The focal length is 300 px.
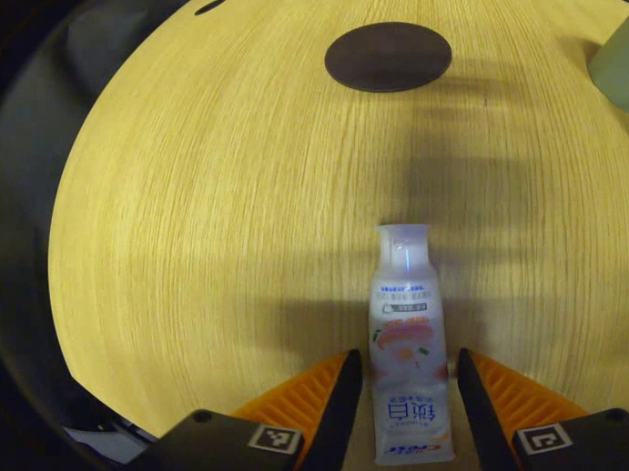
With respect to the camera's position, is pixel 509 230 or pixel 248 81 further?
pixel 248 81

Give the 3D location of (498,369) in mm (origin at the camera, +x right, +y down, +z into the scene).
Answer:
(71, 65, 90)

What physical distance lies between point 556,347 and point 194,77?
0.35 m

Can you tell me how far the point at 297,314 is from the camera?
0.15 m

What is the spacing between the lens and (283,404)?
0.294ft

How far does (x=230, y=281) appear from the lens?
165 millimetres

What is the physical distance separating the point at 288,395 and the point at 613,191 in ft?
0.69

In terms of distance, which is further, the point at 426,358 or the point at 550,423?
the point at 426,358

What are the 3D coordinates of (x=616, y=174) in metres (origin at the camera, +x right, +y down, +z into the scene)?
(0.178, -0.046, 0.101)

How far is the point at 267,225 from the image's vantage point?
6.39 inches

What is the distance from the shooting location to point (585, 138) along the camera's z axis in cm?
11.1

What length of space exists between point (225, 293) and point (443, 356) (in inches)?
4.90

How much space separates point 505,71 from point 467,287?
0.16 m

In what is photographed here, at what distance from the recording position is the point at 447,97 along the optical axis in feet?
0.47

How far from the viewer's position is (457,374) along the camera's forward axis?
0.390 feet

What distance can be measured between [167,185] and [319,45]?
0.16 m

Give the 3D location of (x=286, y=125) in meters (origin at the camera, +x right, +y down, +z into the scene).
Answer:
(-0.022, -0.076, 0.170)

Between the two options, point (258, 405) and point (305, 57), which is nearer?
point (258, 405)

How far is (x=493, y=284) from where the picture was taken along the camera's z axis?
0.12 meters

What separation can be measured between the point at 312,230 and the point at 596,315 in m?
0.17

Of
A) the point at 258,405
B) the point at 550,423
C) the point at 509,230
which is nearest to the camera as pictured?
the point at 550,423

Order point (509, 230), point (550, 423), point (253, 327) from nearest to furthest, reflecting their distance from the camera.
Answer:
1. point (550, 423)
2. point (509, 230)
3. point (253, 327)

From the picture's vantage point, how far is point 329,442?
2.74 inches
